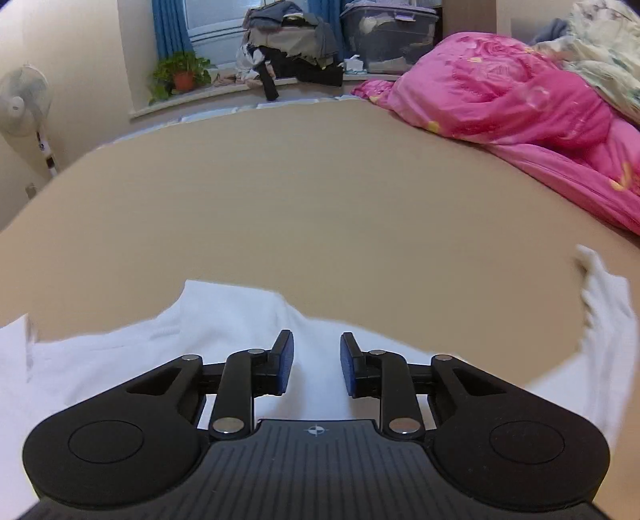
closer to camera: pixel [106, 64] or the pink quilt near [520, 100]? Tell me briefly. The pink quilt near [520, 100], by the look of it.
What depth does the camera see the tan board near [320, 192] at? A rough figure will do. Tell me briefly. It's roughly 42 centimetres from the lens.
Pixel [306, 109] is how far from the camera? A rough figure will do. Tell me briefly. 89 centimetres or so.
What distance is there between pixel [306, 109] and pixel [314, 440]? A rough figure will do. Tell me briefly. Best guess: 101 centimetres.
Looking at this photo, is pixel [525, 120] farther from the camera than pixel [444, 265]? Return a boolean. True
